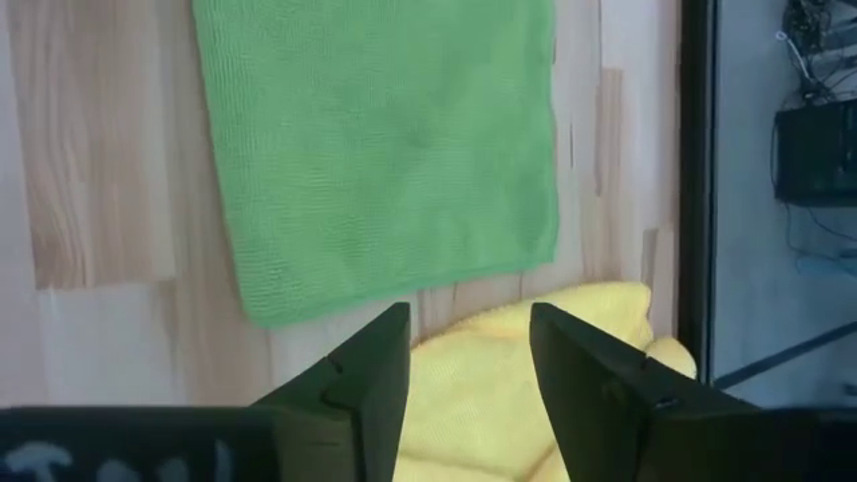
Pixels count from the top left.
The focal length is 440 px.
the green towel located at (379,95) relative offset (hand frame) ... 37 mm to the left, 49 mm up, 133 mm forward
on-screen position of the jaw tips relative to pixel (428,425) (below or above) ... above
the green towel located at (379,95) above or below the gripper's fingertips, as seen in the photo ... above
